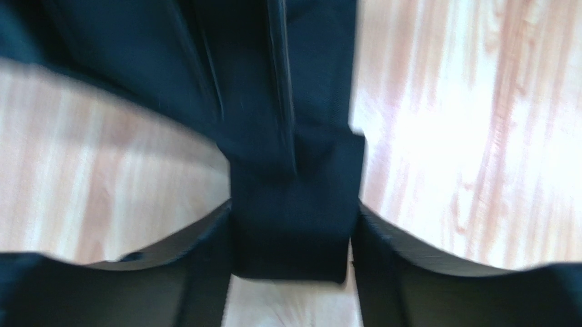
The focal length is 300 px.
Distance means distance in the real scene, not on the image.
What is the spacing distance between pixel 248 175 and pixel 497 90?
14.3 centimetres

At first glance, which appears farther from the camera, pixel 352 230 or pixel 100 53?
pixel 352 230

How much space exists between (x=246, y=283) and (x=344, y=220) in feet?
0.221

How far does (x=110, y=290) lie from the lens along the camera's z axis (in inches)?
1.85

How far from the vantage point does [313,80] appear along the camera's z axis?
0.146m

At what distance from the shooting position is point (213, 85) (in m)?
0.090

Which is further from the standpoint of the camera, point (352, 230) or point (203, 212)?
point (203, 212)

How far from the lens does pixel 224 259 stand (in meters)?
0.116

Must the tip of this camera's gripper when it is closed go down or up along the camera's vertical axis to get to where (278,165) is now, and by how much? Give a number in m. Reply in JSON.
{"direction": "up", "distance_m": 0.019}

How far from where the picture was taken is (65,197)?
5.98 inches

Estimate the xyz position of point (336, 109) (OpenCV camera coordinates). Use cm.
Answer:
(2.1, -2.9, 14.8)

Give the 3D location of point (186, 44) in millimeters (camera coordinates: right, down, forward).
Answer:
(-30, -33, 80)

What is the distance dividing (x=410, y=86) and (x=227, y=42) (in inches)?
4.36

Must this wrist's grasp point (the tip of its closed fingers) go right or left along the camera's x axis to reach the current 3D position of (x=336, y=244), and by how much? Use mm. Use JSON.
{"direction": "right", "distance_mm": 19}

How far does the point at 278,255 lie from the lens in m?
0.130

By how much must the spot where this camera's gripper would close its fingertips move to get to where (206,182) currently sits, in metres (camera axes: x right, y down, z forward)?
(-0.046, -0.011, 0.005)

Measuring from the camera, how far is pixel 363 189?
157mm

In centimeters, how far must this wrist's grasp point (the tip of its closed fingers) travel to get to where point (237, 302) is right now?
6.1

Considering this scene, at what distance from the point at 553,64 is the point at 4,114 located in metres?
0.294

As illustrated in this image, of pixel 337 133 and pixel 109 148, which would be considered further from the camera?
pixel 109 148

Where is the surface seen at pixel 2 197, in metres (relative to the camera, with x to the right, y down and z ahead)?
(-0.151, 0.016, 0.151)

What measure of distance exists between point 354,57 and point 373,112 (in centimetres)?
3.1

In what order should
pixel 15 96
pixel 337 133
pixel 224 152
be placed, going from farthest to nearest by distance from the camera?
pixel 15 96 > pixel 337 133 > pixel 224 152

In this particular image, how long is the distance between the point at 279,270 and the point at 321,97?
8.4 centimetres

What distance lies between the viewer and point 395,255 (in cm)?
8.0

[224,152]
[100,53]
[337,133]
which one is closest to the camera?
[100,53]

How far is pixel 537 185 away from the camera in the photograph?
0.161 m
